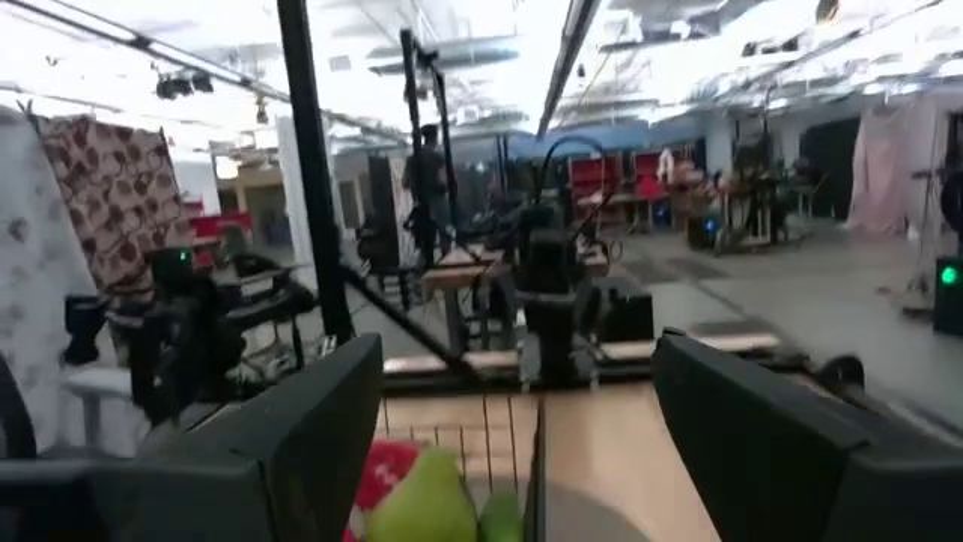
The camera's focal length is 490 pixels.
How far must I push the gripper forward so the fingertips line up with the green pear seen at [426, 511], in centimeters? Tell me briefly.
Answer:
Approximately 17.4 cm.
sideways move needed to align with the green pear seen at [426, 511], in centimeters? Tell me briefly.
Answer:
5.4 cm left, approximately.
Should the arm shift up or down, in the image from its camera, to be aimed at the green pear seen at [426, 511]? Tell me briefly.
Answer:
It's down.
